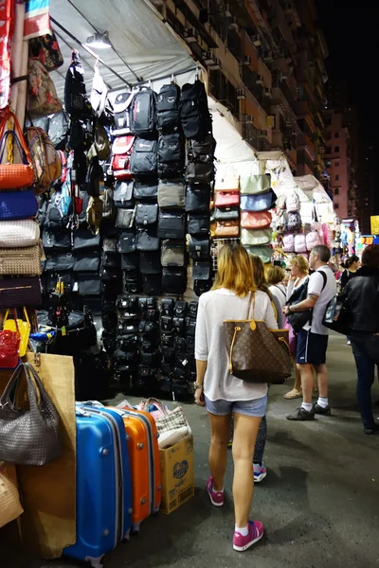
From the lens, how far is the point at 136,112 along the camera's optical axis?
19.6ft

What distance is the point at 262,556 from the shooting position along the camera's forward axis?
2592 mm

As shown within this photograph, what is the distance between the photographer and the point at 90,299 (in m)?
7.00

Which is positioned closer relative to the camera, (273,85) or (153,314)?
(153,314)

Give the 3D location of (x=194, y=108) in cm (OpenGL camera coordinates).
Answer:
(7, 229, -555)

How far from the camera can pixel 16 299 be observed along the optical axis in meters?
2.78

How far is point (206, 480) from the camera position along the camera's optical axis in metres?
3.56

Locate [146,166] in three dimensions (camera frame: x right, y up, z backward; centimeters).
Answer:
(-60, 164, -591)

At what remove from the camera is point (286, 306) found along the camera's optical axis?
5.31 metres

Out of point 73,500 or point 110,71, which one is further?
point 110,71

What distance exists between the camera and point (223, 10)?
527 inches

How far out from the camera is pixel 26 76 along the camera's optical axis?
293 centimetres

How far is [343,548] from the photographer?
2.69 metres

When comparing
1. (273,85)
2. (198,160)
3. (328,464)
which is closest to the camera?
(328,464)

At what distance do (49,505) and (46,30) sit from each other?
9.97 ft

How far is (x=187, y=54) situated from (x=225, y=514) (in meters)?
5.50

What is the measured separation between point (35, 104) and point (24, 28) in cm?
49

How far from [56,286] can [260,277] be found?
14.2 ft

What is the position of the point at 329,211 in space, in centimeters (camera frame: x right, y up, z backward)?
(457, 237, -1393)

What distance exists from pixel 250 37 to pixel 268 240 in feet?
45.4

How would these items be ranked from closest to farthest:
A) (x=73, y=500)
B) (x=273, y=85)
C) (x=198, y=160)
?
(x=73, y=500), (x=198, y=160), (x=273, y=85)

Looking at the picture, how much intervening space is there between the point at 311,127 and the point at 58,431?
132 feet

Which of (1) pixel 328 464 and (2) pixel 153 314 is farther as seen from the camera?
(2) pixel 153 314
